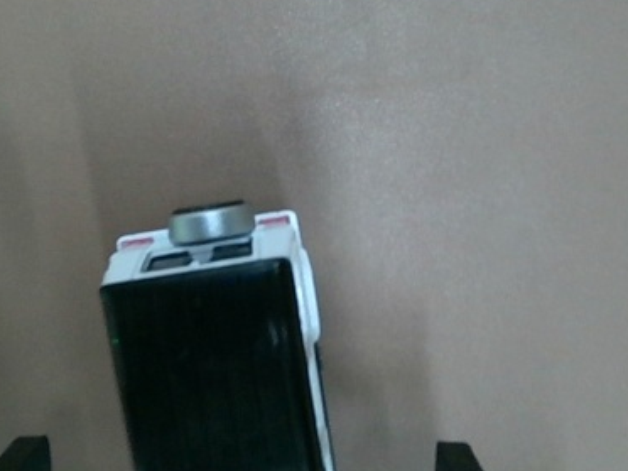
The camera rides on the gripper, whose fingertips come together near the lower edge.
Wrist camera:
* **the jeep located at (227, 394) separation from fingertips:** 0.04 meters
